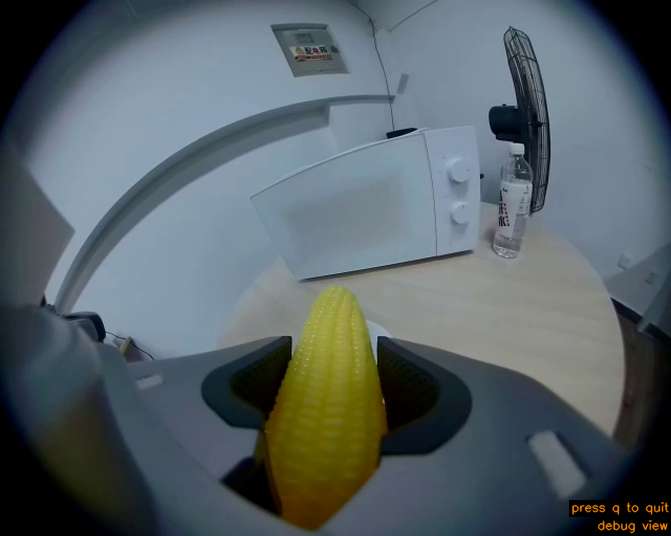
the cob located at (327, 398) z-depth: 57mm
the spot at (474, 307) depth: 202mm
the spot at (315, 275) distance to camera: 406mm
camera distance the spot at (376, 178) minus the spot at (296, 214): -68mm
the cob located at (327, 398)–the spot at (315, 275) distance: 354mm
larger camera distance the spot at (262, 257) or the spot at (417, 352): the spot at (262, 257)
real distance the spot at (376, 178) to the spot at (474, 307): 270mm
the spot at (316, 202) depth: 294mm
